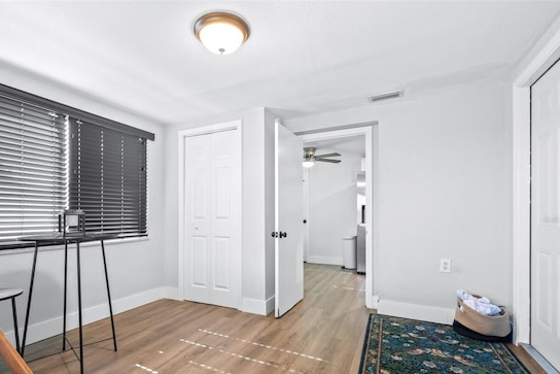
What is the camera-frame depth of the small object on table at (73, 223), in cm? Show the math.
Opposite edges: (59, 223), (85, 223)
True span across the line of sight ≈ 20.4 cm
Span in the image = 85 − 59 = 26 px
Focal length ≈ 280 px
Depth = focal length × true span ÷ span in the image = 280 × 20.4 ÷ 26 = 219.7 cm
